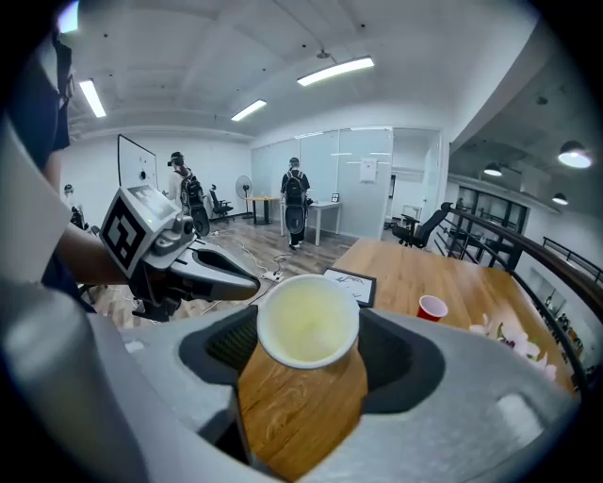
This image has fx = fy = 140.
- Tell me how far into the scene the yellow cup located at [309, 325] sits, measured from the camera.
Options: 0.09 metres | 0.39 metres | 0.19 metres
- 0.09 metres
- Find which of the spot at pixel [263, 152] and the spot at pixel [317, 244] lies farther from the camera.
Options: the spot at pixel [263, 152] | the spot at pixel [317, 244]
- the spot at pixel [263, 152]
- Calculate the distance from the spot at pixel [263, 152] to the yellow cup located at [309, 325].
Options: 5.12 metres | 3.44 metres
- 5.12 metres
